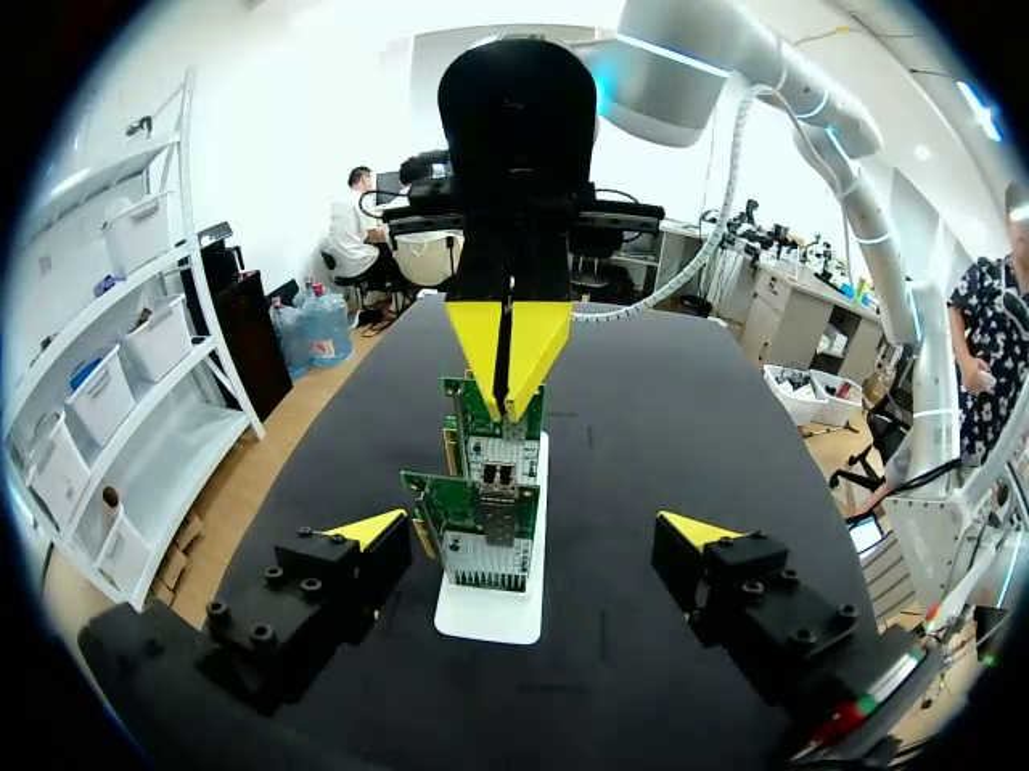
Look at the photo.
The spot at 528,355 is 20.9 centimeters above the work surface.
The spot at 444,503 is 13.3 centimeters above the work surface.
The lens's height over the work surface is 27.2 centimeters.
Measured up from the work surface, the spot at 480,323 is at 21.5 centimeters.
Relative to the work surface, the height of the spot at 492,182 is 26.6 centimeters.
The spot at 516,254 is 23.4 centimeters above the work surface.
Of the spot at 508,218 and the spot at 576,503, the spot at 508,218 is higher.
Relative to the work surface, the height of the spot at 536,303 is 22.1 centimeters.
